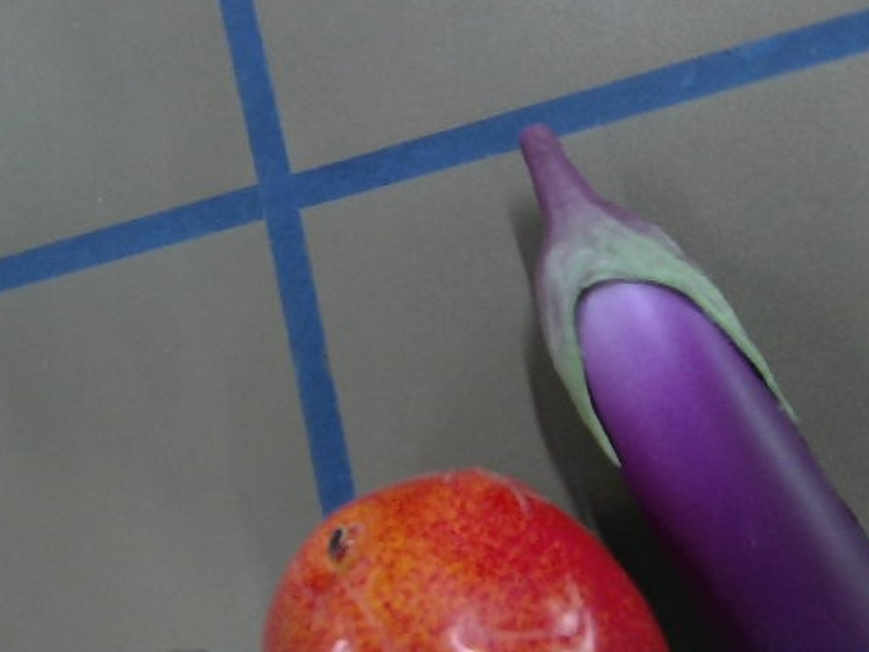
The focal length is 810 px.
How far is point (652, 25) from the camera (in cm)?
20.4
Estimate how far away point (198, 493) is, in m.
0.22
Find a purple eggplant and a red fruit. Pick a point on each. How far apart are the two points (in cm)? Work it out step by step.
Purple eggplant: at (671, 388), depth ~ 15.8 cm
Red fruit: at (458, 559), depth ~ 13.8 cm
Gap across the image ~ 5.1 cm
Depth gap = 15.8 - 13.8 = 2.0 cm
Distance = sqrt(gap across the image**2 + depth gap**2) = sqrt(5.1**2 + 2.0**2) = 5.5 cm
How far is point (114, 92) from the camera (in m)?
0.24
